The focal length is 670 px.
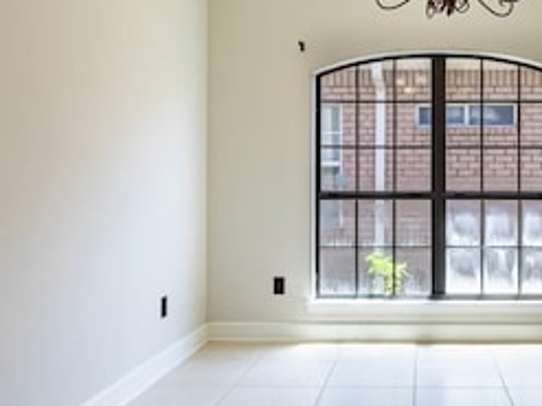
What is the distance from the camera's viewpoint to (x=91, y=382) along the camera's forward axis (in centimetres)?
311

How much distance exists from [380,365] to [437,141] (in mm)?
1519

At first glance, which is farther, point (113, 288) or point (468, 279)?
point (468, 279)

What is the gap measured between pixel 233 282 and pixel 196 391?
1.13m

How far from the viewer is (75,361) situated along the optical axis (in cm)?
299

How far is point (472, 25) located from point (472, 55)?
20 centimetres

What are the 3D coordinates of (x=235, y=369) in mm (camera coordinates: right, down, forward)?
(-163, 916, 3873)

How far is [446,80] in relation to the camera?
431cm

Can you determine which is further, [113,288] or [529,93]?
[529,93]

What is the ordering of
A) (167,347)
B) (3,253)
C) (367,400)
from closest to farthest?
(3,253)
(367,400)
(167,347)

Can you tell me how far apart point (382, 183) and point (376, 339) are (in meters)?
1.02

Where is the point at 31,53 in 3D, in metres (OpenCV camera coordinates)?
(-0.83, -0.54, 2.64)

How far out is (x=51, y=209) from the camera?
2768 mm

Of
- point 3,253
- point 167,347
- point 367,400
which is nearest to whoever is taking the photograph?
point 3,253

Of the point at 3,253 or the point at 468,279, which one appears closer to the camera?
the point at 3,253

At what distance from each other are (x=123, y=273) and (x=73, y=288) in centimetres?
45

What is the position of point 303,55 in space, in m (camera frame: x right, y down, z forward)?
(0.23, -0.96, 4.41)

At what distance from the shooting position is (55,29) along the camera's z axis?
2.79 meters

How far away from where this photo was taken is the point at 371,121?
4.45 meters

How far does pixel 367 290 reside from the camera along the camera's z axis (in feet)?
14.7

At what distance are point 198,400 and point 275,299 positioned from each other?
1228 millimetres

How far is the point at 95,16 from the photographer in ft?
10.1

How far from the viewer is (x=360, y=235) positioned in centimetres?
449
